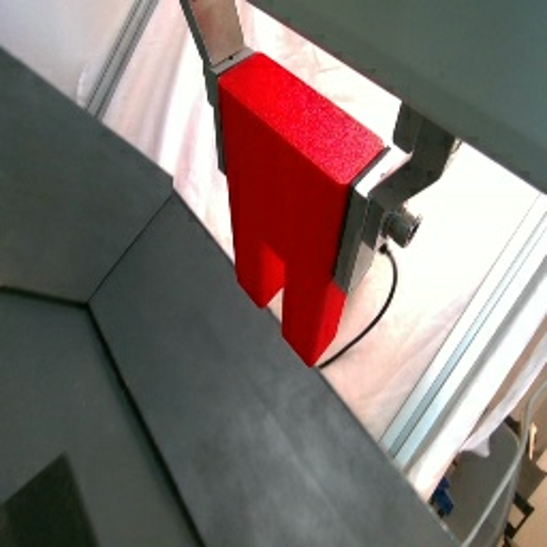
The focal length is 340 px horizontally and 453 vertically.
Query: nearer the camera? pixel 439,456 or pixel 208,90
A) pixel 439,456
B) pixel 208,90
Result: B)
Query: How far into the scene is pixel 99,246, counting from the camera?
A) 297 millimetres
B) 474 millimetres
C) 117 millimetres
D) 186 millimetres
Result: B)
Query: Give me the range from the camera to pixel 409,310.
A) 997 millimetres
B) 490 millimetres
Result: B)
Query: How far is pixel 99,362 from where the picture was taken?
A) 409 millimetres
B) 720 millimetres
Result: A)
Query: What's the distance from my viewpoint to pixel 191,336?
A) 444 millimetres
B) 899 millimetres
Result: A)
